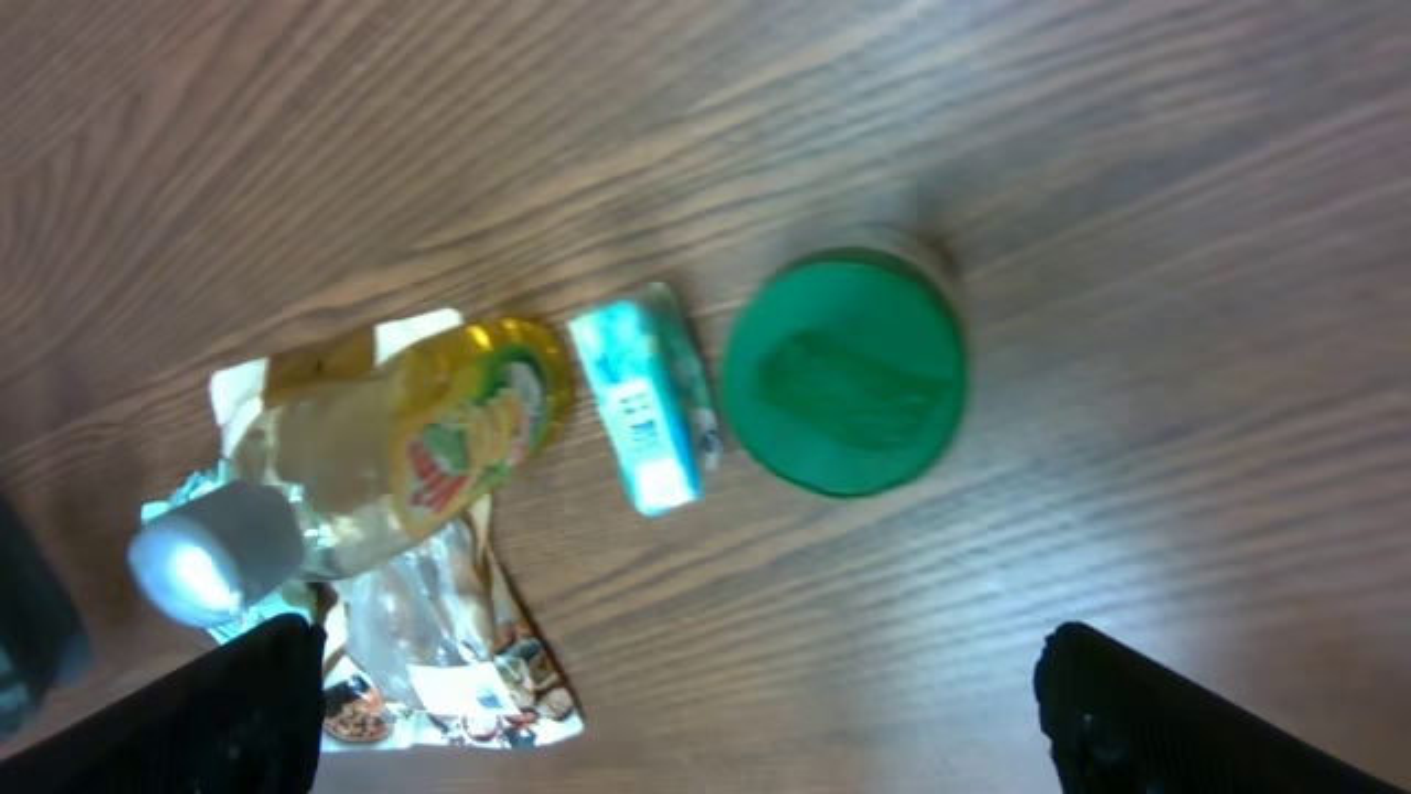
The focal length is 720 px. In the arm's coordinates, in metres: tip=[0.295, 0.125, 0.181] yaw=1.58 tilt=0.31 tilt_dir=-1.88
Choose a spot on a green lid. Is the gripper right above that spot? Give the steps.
Green lid: pixel (845, 356)
Spot straight below the gripper: (816, 401)
Error right in the picture ≈ 0.006 m
Error up in the picture ≈ 0.013 m
Picture right, in the arm's axes = (cos(yaw), sin(yaw)) = (cos(1.58), sin(1.58)) = (-0.009, 1.000)
Picture up, in the arm's axes = (-sin(yaw), cos(yaw)) = (-1.000, -0.009)
Move = error right · picture right + error up · picture up = 0.006 · (-0.009, 1.000) + 0.013 · (-1.000, -0.009) = (-0.013, 0.006) m
Target = tip + move = (0.295, 0.125) + (-0.013, 0.006) = (0.282, 0.131) m
Length of the move = √((-0.013)² + 0.006²) = 0.014 m
Lined up (within 0.02 m)? 0.014 < 0.02, so yes
